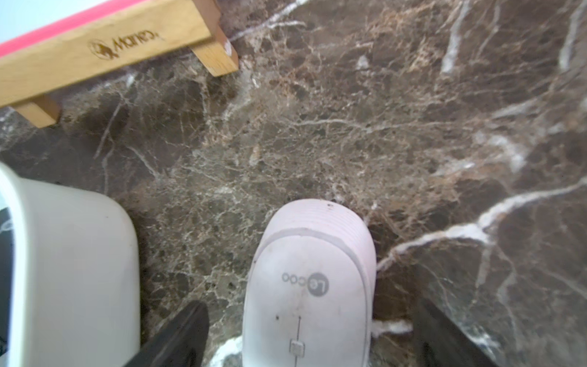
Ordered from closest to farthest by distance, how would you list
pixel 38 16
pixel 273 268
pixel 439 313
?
pixel 439 313 → pixel 273 268 → pixel 38 16

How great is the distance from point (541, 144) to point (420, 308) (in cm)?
10.0

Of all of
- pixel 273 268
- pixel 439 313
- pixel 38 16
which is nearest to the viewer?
pixel 439 313

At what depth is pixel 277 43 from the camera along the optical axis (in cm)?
16.0

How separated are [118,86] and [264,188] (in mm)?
144

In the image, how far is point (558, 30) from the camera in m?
0.117

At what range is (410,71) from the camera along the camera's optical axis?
5.32 inches

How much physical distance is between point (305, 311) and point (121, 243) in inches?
4.50

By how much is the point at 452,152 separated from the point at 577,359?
0.317 feet

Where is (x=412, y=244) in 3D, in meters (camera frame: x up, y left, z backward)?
(-0.029, -0.062, -0.125)

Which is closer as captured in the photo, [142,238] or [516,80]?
[516,80]

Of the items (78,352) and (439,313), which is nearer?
(439,313)

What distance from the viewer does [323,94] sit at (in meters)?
0.147

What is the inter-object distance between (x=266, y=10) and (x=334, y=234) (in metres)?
0.148

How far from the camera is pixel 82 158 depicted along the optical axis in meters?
0.193

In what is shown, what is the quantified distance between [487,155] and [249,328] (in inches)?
5.53

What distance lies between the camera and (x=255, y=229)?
0.149 m

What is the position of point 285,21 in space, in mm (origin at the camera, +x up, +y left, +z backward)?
(101, 5, -161)

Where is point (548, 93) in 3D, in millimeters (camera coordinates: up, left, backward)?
(42, -128, -116)

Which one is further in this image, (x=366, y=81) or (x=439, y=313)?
(x=366, y=81)

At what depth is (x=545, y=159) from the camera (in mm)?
113

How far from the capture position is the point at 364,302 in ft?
0.337

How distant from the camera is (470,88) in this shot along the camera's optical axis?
0.126m
